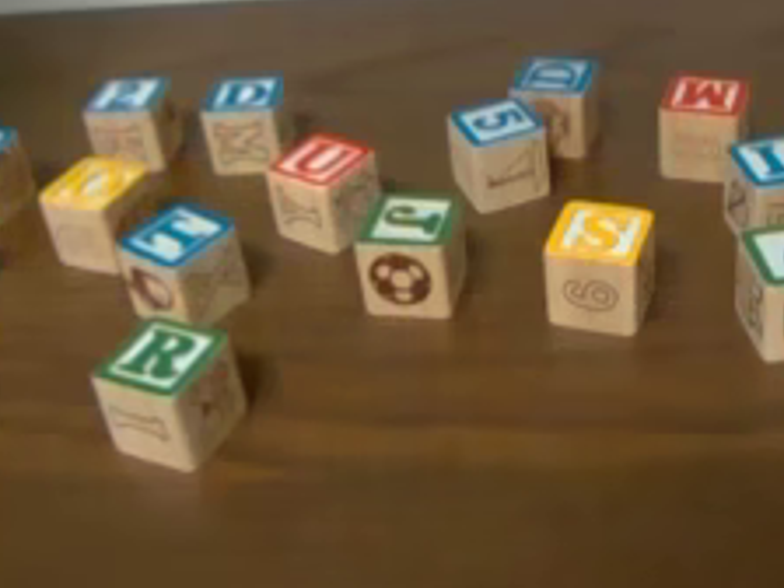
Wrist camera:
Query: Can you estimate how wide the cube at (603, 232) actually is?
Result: About 34 mm, judging by the image.
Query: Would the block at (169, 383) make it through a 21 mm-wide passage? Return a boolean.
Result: false
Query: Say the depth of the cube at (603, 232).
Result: Roughly 363 mm.
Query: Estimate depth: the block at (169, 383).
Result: Looks like 320 mm.
